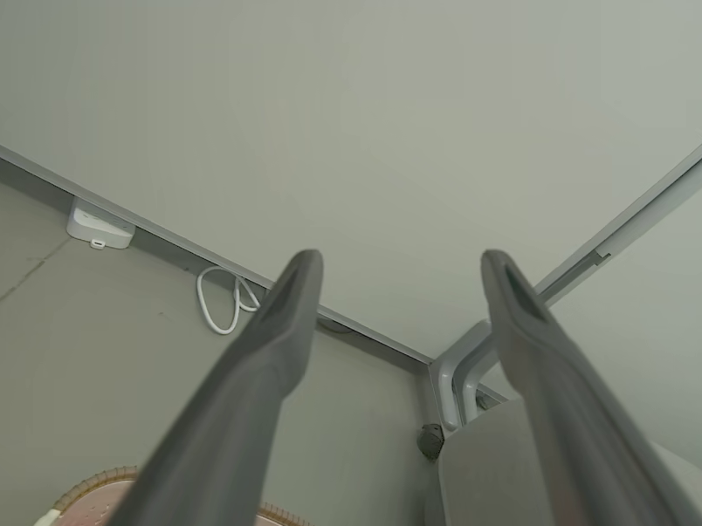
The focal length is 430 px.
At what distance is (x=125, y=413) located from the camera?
0.606m

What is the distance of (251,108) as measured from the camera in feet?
2.054

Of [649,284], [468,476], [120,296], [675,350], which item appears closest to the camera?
[468,476]

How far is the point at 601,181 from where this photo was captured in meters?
0.678

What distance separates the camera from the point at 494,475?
1.929 ft

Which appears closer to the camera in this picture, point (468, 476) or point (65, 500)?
point (65, 500)

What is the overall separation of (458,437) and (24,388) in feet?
1.953

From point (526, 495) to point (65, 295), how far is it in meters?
0.693

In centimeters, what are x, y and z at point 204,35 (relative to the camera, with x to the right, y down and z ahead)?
(-19.2, -30.1, 56.9)

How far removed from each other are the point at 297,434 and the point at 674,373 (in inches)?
37.13

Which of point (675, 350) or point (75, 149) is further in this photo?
point (675, 350)

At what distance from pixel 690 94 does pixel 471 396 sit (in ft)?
2.406

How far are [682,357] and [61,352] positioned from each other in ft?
4.084

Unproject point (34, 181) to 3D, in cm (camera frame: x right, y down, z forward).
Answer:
(-52.6, -13.9, 77.0)

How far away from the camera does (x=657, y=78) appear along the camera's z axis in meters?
0.567

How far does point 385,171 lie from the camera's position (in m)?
0.679

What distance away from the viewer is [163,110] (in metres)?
0.632

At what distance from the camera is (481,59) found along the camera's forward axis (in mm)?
569

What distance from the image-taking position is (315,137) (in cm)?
64.8

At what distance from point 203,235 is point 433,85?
45.6 centimetres

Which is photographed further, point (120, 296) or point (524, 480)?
point (120, 296)

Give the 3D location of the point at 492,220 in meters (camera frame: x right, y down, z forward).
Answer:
(0.254, -0.076, 0.730)

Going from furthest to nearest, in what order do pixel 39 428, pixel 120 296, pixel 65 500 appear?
pixel 120 296
pixel 39 428
pixel 65 500
